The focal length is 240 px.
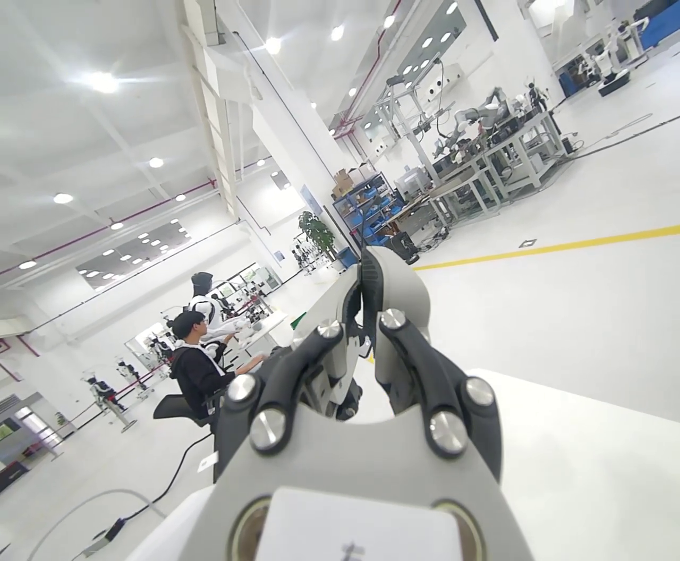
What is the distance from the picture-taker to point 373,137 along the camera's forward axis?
20.717 ft

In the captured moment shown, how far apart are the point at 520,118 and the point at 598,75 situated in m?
3.364

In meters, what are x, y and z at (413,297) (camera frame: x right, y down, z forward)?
(0.022, 0.014, 0.099)

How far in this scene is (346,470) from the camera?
5.3 centimetres

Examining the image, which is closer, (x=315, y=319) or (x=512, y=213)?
(x=315, y=319)

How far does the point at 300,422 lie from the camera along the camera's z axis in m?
0.060

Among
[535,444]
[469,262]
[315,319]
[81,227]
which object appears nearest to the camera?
[315,319]

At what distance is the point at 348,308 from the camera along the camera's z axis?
101 mm

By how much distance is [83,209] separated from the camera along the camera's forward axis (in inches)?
178.81

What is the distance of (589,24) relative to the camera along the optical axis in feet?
14.683

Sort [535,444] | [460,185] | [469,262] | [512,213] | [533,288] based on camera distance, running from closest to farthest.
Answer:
[535,444] → [533,288] → [469,262] → [512,213] → [460,185]

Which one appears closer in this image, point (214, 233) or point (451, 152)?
point (451, 152)

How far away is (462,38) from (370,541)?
23.771 ft

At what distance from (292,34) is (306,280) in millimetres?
4693

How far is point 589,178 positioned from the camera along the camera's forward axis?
256.5 centimetres

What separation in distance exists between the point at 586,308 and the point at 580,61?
6.259m

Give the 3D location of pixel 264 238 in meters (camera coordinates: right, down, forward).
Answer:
(-2.513, -0.621, 6.186)

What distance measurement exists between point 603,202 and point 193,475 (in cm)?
425.2

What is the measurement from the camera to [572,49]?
466.2 centimetres

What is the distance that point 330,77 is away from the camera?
532.6cm

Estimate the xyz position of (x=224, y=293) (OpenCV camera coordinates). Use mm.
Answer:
(-3259, 744, 5659)

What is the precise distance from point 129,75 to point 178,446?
4.992 metres
